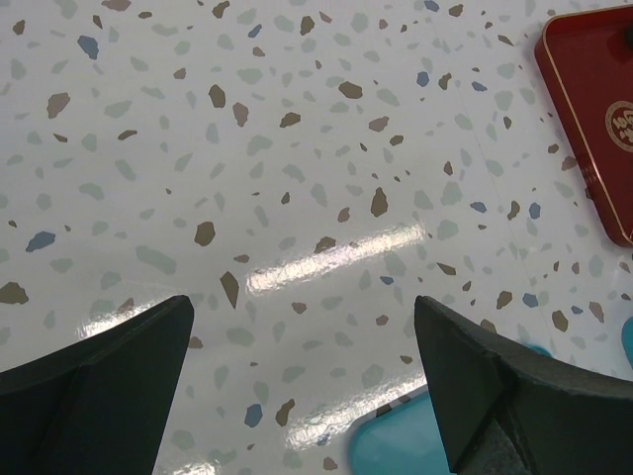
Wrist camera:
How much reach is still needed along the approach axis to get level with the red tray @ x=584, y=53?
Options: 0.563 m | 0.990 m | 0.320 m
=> 0.320 m
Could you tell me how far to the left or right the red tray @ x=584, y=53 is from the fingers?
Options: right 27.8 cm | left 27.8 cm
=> right 27.8 cm
